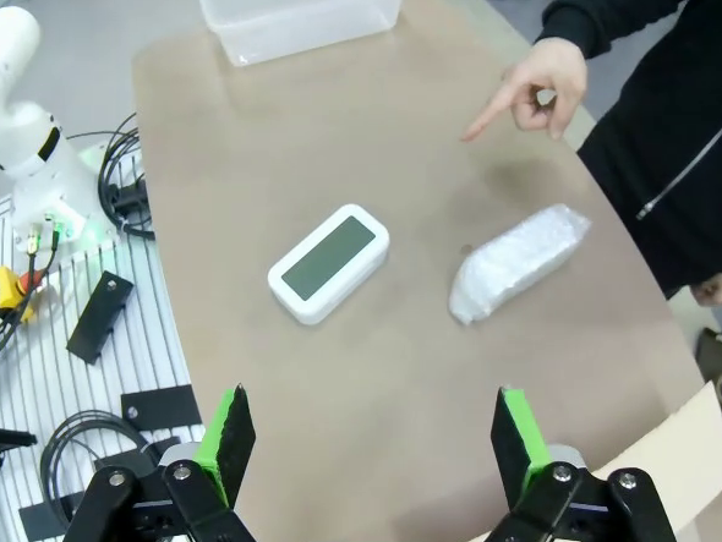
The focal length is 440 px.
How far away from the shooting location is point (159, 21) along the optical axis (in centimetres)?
210.9

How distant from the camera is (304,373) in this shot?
471 millimetres

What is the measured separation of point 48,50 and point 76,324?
2555 mm

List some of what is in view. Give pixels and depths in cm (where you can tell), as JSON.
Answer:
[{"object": "plain white unwrapped clock", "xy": [328, 263], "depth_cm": 47.2}, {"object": "bubble-wrapped clock", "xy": [518, 263], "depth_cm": 44.1}, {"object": "clear plastic box", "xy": [304, 11]}]

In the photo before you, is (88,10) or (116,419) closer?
(116,419)

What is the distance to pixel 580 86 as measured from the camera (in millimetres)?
372

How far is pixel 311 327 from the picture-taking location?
1.613 feet

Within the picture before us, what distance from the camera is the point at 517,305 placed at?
1.653 feet

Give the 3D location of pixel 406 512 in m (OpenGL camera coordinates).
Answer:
(0.049, -0.249, -0.413)

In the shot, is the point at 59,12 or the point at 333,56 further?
the point at 59,12

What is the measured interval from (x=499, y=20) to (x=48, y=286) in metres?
2.365

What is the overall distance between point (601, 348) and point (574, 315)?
2.13 inches

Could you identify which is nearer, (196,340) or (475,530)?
(475,530)

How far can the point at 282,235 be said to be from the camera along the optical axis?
53.6 centimetres

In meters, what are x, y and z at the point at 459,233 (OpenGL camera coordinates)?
(0.122, 0.047, -0.540)

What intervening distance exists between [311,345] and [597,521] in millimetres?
412

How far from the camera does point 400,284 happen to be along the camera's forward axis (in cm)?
51.3

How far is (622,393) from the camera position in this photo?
0.460m
